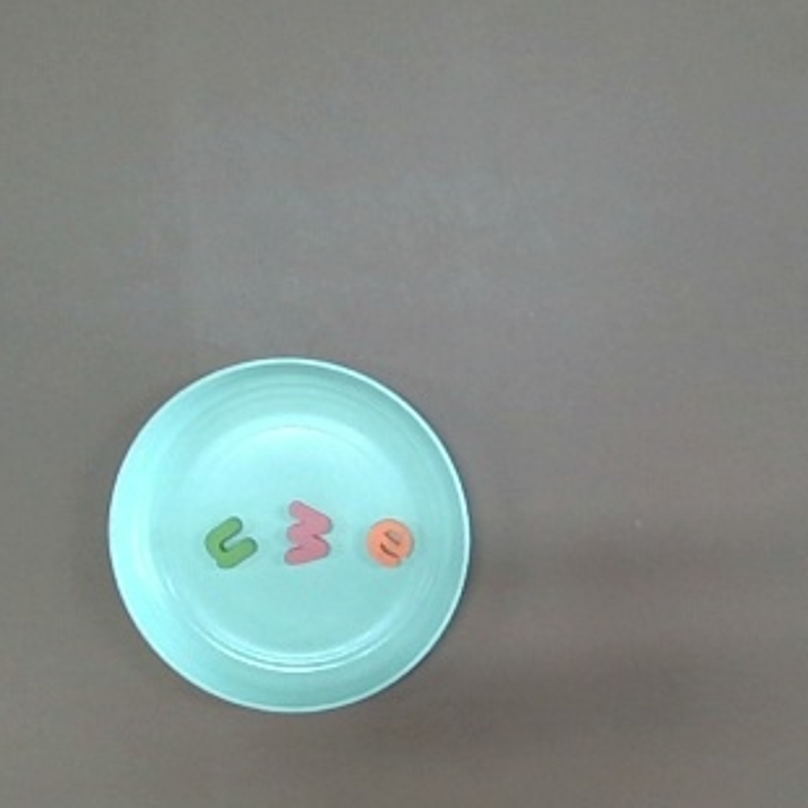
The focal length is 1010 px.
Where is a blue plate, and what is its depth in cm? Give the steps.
Position in the image: (285, 509)
Opposite edges: (162, 408), (416, 662)
Size in the image = sqrt((416 - 162)**2 + (662 - 408)**2) = 359 px
Physical size ~ 19.8 cm
Depth = focal length * physical size / size in the image = 1010 * 19.8 / 359 = 55.7 cm
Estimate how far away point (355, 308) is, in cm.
56.3
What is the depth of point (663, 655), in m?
0.593
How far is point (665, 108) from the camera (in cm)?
54.7
